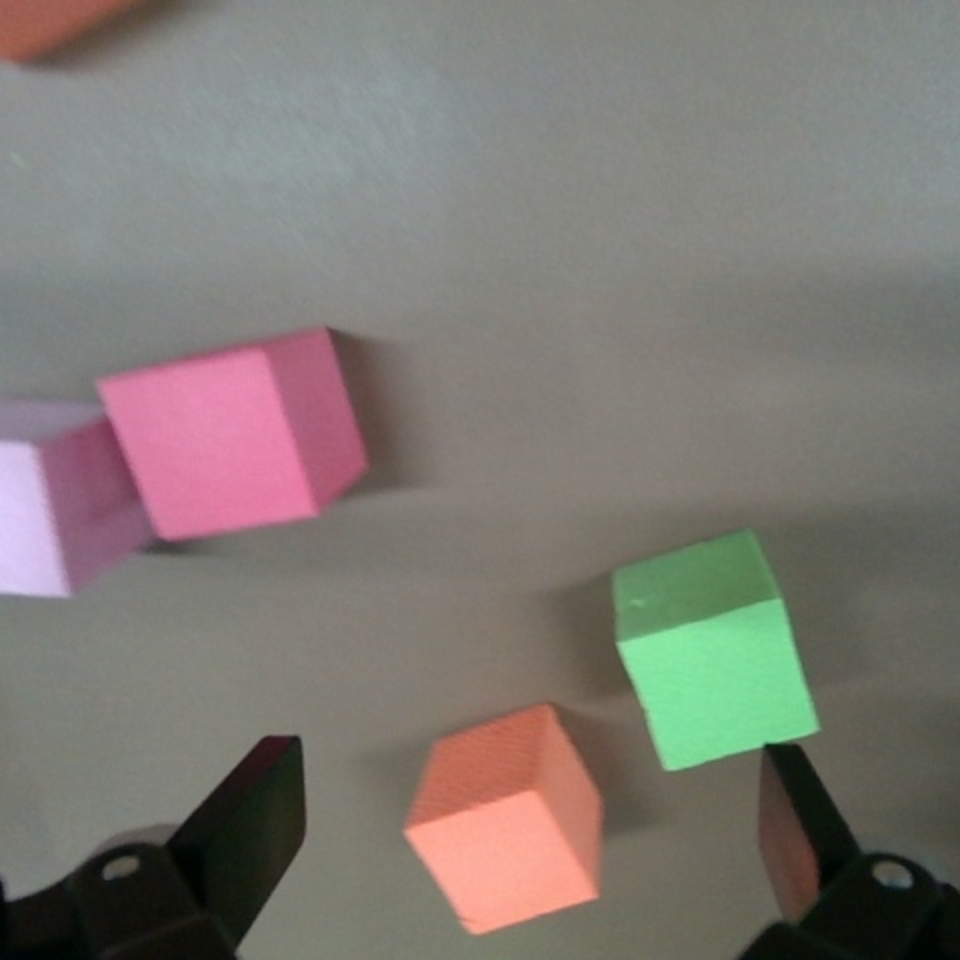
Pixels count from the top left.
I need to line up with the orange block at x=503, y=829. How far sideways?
The side-to-side move that centers the gripper on the orange block at x=503, y=829 is 0.022 m to the left.

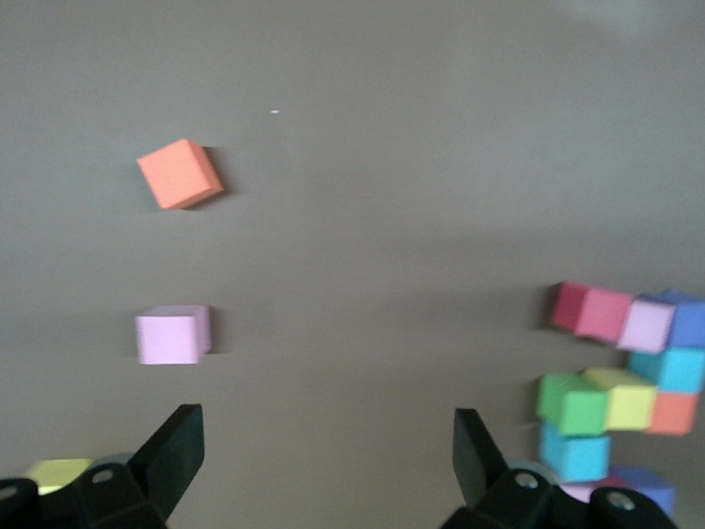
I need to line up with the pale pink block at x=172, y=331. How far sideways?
The side-to-side move that centers the gripper on the pale pink block at x=172, y=331 is 0.208 m to the left.

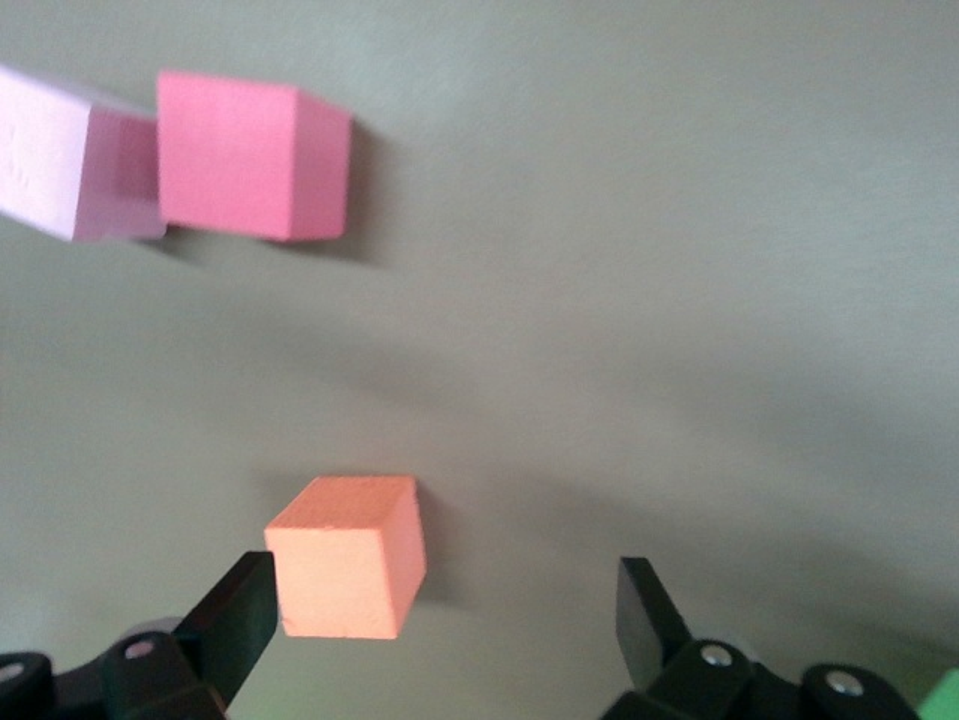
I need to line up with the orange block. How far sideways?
The side-to-side move that centers the gripper on the orange block is 0.056 m to the left.

